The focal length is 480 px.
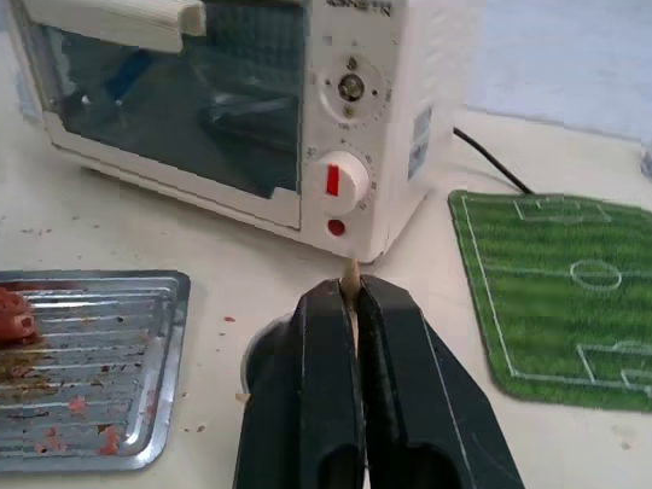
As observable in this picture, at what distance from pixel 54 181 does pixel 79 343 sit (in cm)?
22.4

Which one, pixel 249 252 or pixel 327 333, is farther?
pixel 249 252

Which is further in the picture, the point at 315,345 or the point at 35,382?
the point at 35,382

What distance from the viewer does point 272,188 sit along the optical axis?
337 millimetres

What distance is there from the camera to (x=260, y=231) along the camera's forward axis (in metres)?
0.396

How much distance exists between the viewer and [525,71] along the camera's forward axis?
615 millimetres

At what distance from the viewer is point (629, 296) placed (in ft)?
1.133

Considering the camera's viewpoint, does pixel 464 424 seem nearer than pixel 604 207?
Yes

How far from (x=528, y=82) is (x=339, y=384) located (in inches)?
25.81

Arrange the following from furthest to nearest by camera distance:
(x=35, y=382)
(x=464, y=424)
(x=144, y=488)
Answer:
(x=35, y=382) → (x=144, y=488) → (x=464, y=424)

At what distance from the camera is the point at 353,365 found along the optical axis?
0.222 ft

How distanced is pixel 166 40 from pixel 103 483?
23.5 cm

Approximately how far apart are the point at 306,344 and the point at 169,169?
33.0cm

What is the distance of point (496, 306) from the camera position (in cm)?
33.5

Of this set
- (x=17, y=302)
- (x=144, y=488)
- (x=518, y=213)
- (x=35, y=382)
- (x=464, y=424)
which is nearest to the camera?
(x=464, y=424)

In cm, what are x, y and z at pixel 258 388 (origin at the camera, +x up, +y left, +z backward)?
(-2.0, 1.0, -6.7)

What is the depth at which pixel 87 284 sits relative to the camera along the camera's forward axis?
0.322 meters

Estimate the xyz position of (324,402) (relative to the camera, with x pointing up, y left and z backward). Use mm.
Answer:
(-21, 0, -61)

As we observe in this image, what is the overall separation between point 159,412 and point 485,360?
19.6 centimetres

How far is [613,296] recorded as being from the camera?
13.60 inches

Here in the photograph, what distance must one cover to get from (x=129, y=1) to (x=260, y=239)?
0.186 metres

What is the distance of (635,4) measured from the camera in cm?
54.2

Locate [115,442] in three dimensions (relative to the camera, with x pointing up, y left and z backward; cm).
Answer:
(-10.1, 10.7, -23.6)
